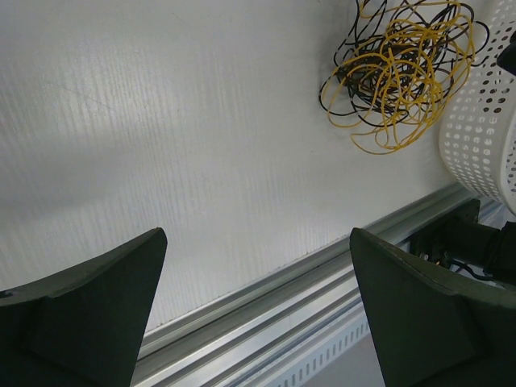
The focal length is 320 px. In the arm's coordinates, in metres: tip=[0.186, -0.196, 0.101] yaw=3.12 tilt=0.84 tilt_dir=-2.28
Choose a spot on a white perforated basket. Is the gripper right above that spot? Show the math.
White perforated basket: at (477, 136)
Where the gripper would land: (168, 198)
Offset right in the image ≈ 0.350 m
Offset up in the image ≈ 0.036 m
Image right, in the arm's axes = (cos(yaw), sin(yaw)) = (cos(3.12), sin(3.12)) = (-1.000, 0.022)
Image up, in the arm's axes = (-sin(yaw), cos(yaw)) = (-0.022, -1.000)
Move = offset right × image right + offset up × image up = 0.350 × (-1.000, 0.022) + 0.036 × (-0.022, -1.000) = (-0.351, -0.028) m
Goal = tip + move = (0.186, -0.196) + (-0.351, -0.028) = (-0.165, -0.224) m
Length of the move = √((-0.351)² + (-0.028)²) = 0.352 m
Lined up (within 0.02 m)? 0.352 ≥ 0.02, so no
